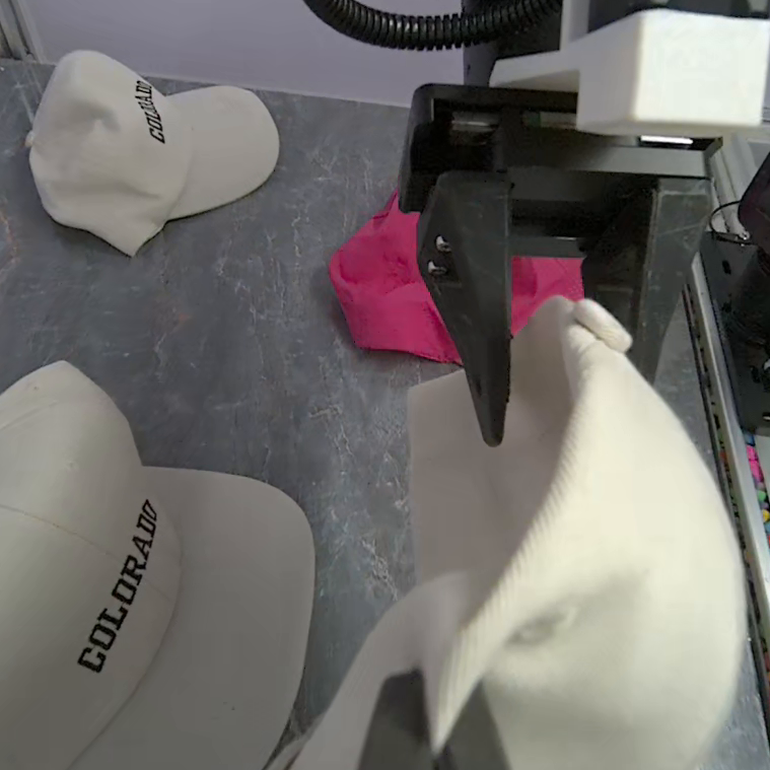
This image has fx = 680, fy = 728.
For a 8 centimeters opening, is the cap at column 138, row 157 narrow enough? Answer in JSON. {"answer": false}
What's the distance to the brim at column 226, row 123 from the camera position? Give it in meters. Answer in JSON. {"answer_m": 0.648}
